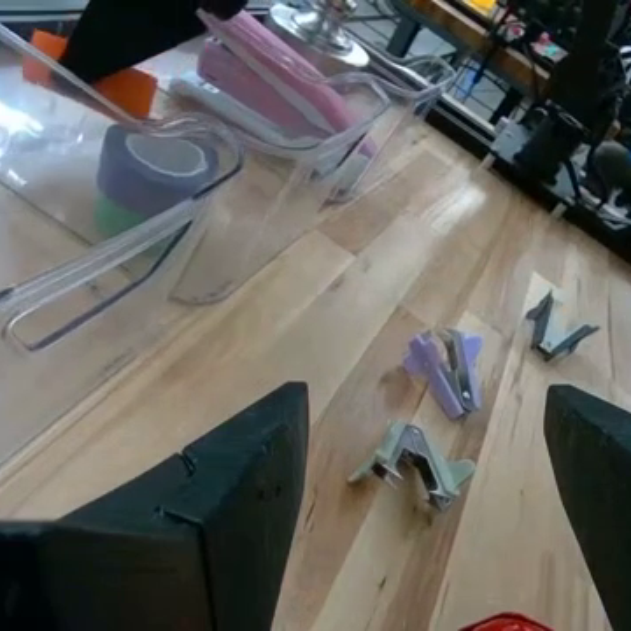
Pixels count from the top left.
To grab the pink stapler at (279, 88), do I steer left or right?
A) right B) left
B) left
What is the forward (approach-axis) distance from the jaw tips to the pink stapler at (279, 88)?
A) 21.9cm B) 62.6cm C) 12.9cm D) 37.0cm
D) 37.0cm
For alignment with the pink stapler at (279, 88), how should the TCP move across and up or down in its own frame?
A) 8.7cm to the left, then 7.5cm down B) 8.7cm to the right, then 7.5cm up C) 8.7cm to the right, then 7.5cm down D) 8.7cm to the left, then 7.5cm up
D) 8.7cm to the left, then 7.5cm up
